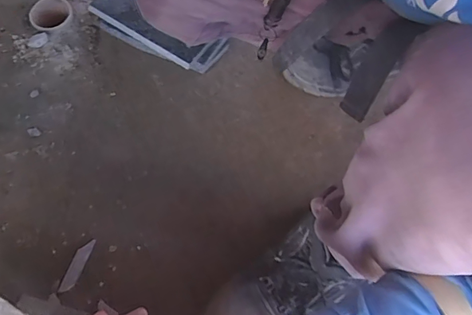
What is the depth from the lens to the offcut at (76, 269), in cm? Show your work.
Edge pixels: (89, 241), (63, 292)
True span parallel to the image plane ≈ 8.0 cm
Span in the image = √((89 − 63)² + (292 − 241)²) = 57 px
Focal length ≈ 410 px
Depth = focal length × true span / span in the image = 410 × 8.0 / 57 = 57.5 cm
